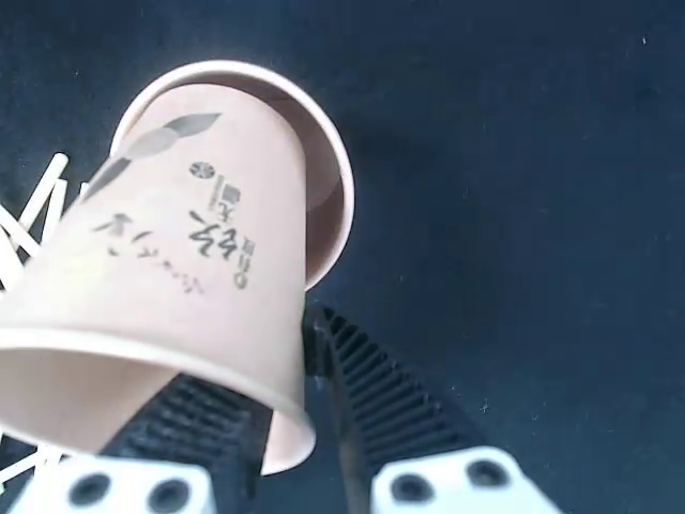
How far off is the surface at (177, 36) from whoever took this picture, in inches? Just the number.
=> 8.4
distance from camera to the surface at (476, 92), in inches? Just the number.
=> 8.8
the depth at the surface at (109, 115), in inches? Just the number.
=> 8.7
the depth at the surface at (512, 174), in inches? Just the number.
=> 9.3
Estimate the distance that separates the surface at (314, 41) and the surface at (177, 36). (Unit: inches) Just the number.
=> 2.4
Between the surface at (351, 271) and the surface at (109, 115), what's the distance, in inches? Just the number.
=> 5.3
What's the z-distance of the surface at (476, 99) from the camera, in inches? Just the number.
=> 8.9
